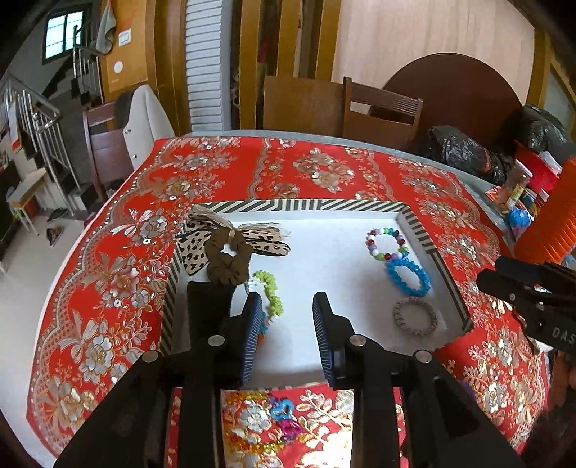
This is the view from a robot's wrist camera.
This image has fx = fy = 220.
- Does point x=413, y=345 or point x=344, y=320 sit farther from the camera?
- point x=413, y=345
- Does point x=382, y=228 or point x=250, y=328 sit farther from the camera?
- point x=382, y=228
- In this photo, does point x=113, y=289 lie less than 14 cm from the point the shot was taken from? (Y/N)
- N
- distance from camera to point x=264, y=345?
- approx. 19.9 cm
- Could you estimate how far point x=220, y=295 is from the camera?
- approx. 20.1 cm
